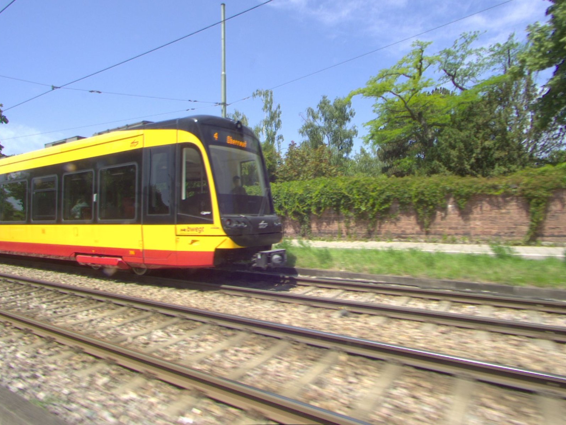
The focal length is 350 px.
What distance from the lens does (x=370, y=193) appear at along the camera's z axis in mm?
14499

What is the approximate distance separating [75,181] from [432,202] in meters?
12.1

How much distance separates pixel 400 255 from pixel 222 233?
4.34m

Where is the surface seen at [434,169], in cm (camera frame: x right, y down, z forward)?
(1091, -297, 2503)

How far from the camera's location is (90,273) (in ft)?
31.0

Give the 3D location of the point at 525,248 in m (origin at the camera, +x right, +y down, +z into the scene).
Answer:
(8.20, 1.16, 11.68)

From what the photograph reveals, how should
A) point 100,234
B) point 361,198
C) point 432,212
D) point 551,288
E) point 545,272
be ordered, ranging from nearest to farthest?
point 551,288 < point 545,272 < point 100,234 < point 432,212 < point 361,198

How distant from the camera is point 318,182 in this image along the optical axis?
16.1 metres

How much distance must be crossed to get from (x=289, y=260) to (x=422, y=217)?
891 centimetres

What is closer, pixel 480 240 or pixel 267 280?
pixel 267 280

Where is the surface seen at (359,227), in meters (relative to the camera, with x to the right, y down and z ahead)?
(3.34, 0.65, 15.07)

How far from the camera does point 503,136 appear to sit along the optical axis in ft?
74.2

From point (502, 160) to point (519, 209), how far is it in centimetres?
980

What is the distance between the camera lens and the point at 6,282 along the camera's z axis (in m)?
8.48

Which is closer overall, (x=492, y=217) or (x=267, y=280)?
(x=267, y=280)

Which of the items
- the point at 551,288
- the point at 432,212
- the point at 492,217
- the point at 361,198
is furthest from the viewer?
the point at 361,198

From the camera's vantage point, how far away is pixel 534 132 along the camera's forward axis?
769 inches

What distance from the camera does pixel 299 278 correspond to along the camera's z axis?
25.1ft

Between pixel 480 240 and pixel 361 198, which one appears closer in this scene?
pixel 480 240

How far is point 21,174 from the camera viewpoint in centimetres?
1066

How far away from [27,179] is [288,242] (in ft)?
27.7

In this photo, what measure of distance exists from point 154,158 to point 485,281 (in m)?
6.98

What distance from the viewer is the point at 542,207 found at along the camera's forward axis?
1175 cm
